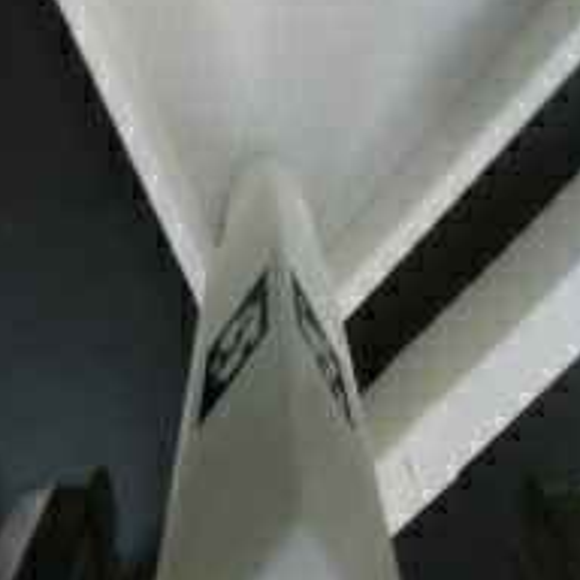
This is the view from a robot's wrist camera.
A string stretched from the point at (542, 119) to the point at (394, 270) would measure 6.7cm.
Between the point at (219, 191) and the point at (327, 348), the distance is 8.6cm.
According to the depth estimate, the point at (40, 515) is 7.6cm from the camera.
